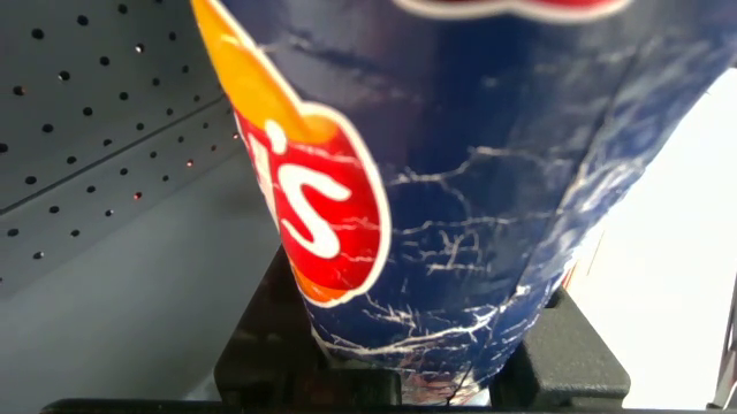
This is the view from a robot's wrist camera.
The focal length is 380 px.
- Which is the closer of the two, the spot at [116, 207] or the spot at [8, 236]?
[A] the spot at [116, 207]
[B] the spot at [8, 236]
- B
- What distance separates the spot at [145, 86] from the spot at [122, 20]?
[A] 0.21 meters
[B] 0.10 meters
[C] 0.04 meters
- C
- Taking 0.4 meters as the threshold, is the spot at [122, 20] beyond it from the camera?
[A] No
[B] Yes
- A
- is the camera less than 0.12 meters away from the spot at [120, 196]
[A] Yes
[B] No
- B
